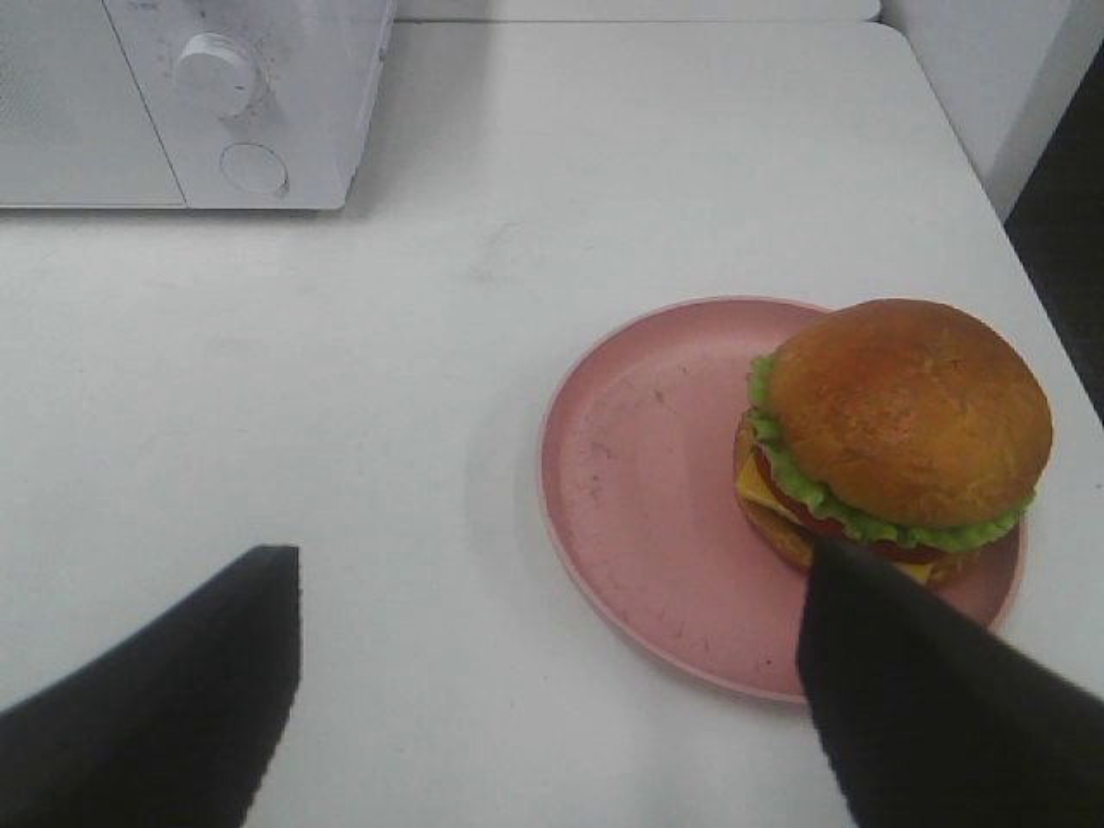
With scissors working up from the picture's bottom, which of the round button @ (254, 168) or the burger do they reach first?
the burger
Towing the round button @ (254, 168) and the burger away from the lens together, is the burger the trailing one?
yes
In a left-right mirrored copy of this photo, which side shows the burger, right or left?
left
Viewed from the camera, which direction does the round button @ (254, 168) move if it trades places with the burger: right or left?
right
